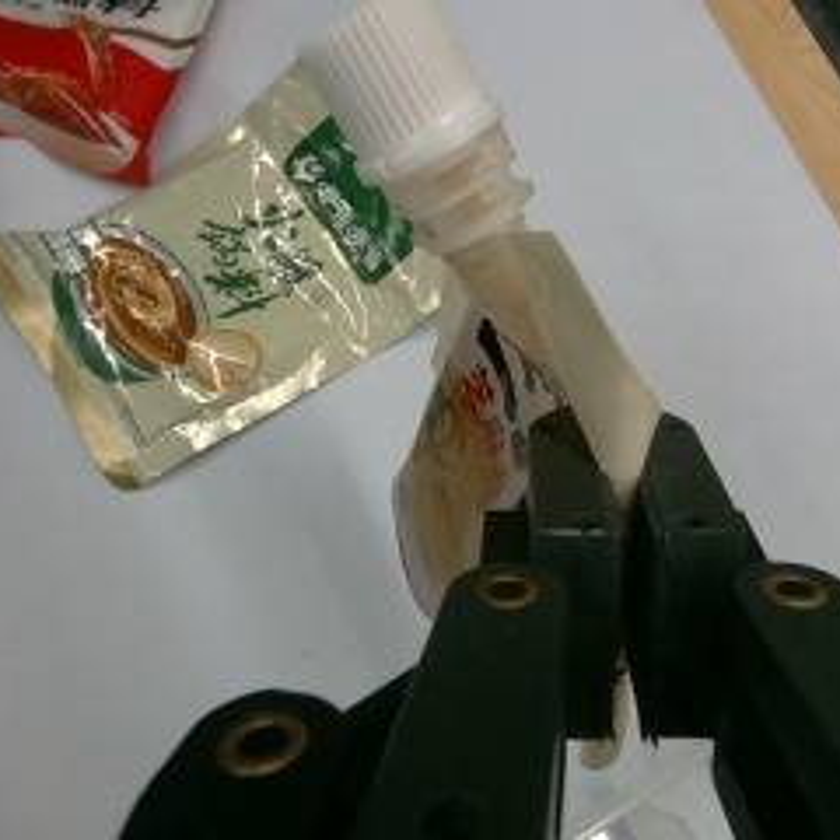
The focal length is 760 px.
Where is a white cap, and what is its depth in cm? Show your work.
Pixel: (411, 110)
Endpoints: (333, 115), (459, 53)
Span in pixels = sqrt((459 - 333)**2 + (115 - 53)**2) = 140 px
True span ~ 1.7 cm
Distance = focal length * true span / span in pixels = 760 * 1.7 / 140 = 9.2 cm
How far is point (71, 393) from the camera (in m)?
0.30
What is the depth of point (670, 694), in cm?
8.0
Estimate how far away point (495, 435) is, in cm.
13.3
